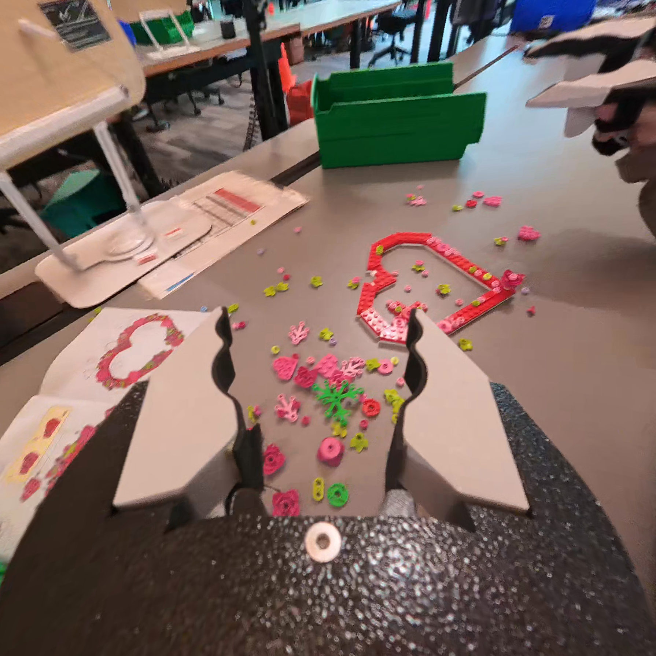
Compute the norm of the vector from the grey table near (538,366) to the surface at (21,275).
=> About 0.676 m.
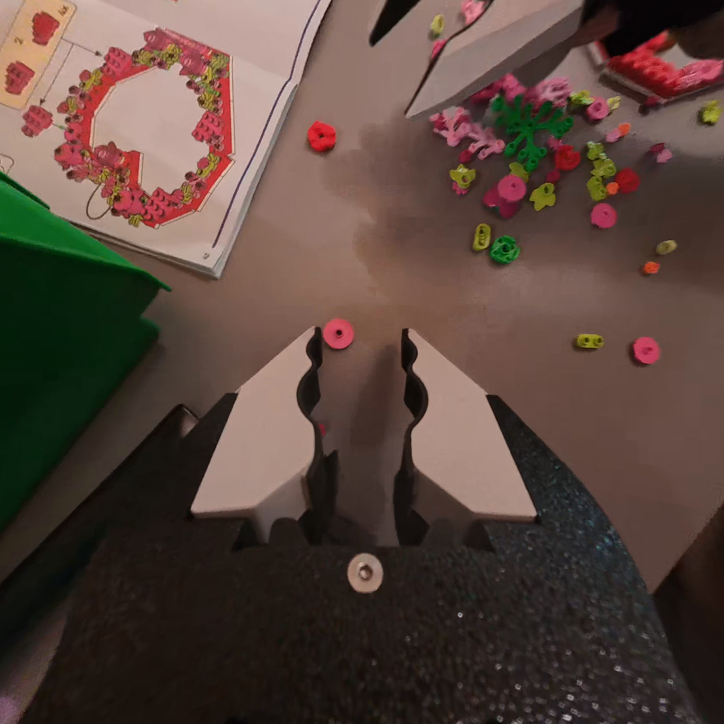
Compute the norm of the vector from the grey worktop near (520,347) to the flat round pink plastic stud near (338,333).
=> About 0.105 m.
